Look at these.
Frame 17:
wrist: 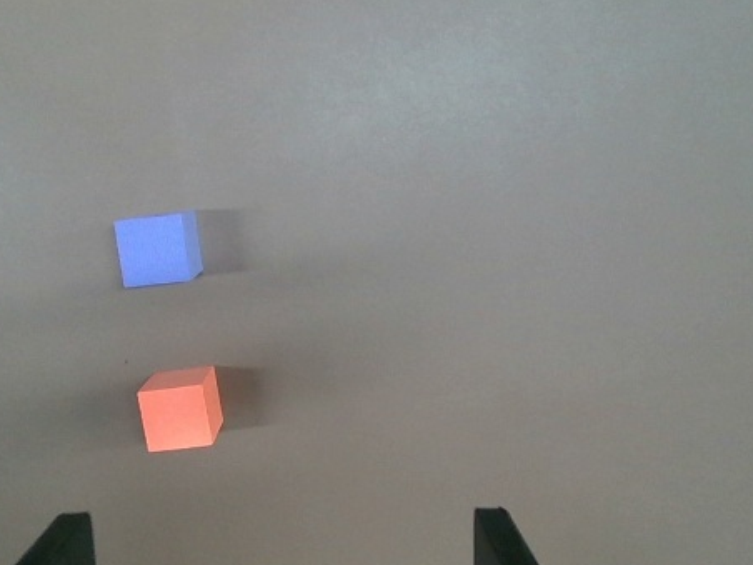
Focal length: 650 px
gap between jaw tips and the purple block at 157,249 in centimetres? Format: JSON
{"result_cm": 43.4}
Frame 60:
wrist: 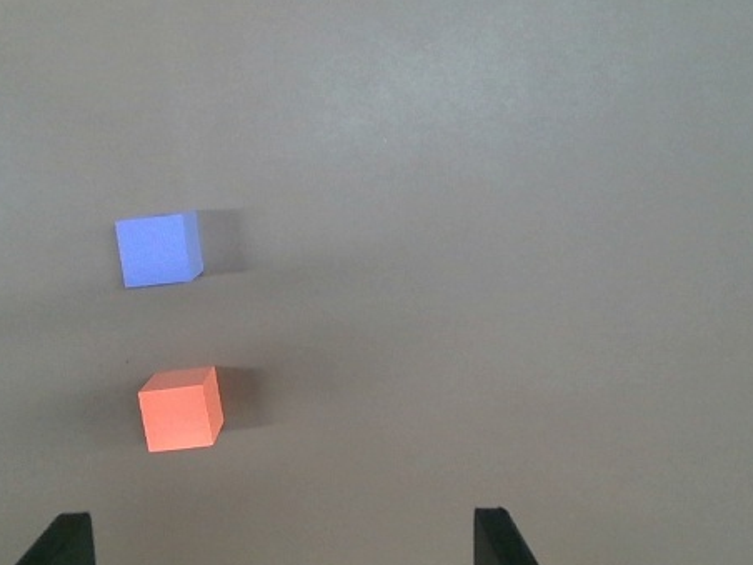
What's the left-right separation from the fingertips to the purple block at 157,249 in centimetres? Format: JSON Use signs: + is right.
{"right_cm": -13.4}
